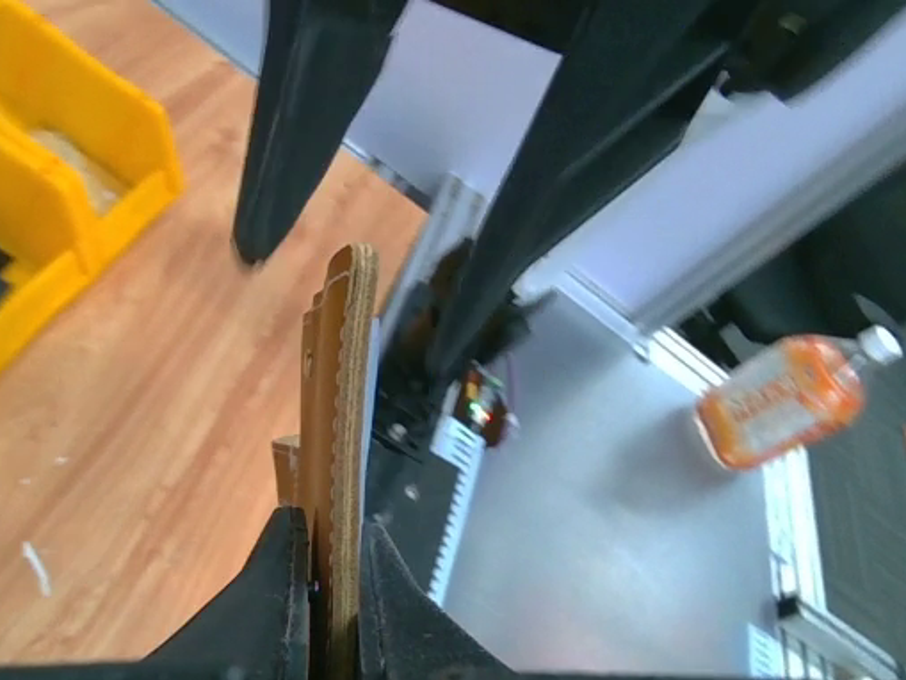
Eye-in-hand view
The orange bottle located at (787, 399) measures 11 centimetres across.
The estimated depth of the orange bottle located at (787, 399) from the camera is 79 centimetres.
